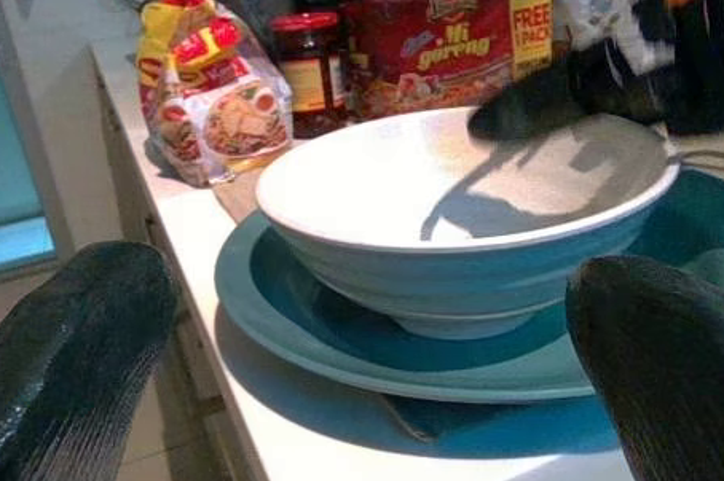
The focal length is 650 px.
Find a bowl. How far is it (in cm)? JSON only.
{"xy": [472, 203], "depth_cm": 31.6}
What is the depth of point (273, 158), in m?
0.52
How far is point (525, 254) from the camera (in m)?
0.19
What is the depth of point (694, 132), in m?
0.23
